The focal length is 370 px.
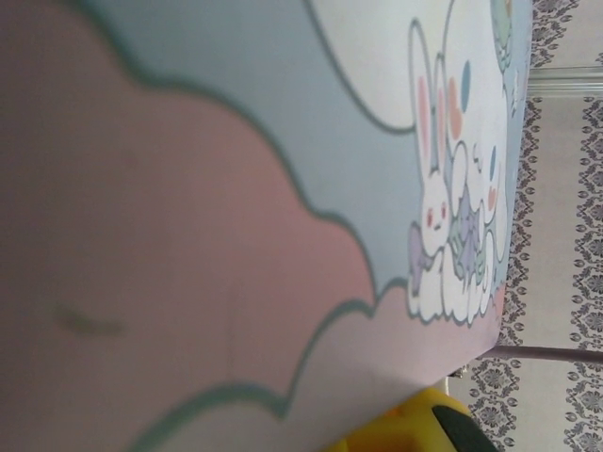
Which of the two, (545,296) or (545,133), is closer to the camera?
(545,296)

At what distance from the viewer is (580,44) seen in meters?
0.600

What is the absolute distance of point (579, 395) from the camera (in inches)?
22.02

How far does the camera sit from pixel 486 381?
1.978 ft

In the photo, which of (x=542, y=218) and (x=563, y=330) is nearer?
(x=563, y=330)

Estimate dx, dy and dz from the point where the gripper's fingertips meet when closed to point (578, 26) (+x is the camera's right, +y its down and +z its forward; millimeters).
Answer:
(439, -348, 476)

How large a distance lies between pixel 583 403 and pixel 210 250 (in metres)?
0.727

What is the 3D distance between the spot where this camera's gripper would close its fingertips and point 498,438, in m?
0.654

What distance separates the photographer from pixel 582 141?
0.641m

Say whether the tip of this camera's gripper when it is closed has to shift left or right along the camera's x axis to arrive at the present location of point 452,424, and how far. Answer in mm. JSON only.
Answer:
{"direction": "right", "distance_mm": 24}

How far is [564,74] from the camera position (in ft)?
2.147

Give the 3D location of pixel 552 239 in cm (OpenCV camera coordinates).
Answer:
(43.6, 1.8, 62.2)

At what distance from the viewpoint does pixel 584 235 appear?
60.8 centimetres

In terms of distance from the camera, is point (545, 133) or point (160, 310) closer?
point (160, 310)

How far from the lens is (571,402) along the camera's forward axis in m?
0.561

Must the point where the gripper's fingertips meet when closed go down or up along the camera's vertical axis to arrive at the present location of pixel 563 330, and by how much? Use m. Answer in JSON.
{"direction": "down", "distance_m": 0.129}

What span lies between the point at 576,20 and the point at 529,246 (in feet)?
1.168

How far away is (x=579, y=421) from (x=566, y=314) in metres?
0.158

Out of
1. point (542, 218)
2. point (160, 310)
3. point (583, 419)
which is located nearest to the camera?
point (160, 310)

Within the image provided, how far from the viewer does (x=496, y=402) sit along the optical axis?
592 mm

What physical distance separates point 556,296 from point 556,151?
0.843 ft

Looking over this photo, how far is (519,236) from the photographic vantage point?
63.9 centimetres

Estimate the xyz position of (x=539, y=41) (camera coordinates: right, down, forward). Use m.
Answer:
(0.407, -0.312, 0.611)

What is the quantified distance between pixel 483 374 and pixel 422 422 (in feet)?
2.149

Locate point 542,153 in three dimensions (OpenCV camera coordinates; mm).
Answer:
(444, -135, 659)

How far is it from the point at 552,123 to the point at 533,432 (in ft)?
1.721

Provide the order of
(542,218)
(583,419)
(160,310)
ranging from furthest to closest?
(542,218)
(583,419)
(160,310)
